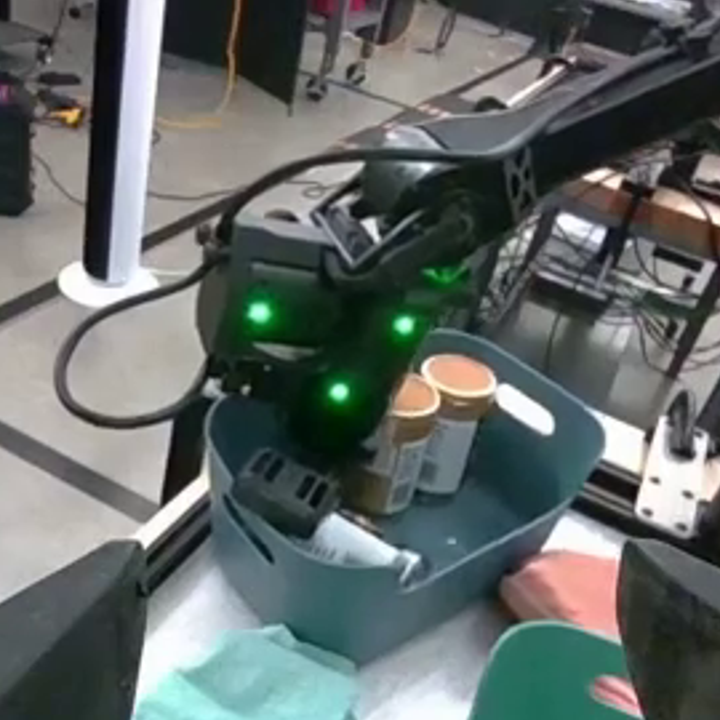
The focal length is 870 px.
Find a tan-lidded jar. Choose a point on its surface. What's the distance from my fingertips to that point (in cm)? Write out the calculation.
Where the fingertips would meet: at (392, 585), depth ≈ 11.0 cm
Tan-lidded jar: at (462, 382), depth ≈ 66.4 cm
Ahead = object depth - fingertip depth = 66.4 - 11.0 = 55.4 cm
Right of the fingertips ≈ 10.5 cm
Down from the fingertips ≈ -5.9 cm
Straight-line distance = √(ahead² + right² + down²) = √(55.4² + 10.5² + (-5.9)²) = 56.7 cm
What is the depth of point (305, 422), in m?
0.539
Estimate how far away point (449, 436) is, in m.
0.670
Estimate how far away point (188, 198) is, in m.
3.335
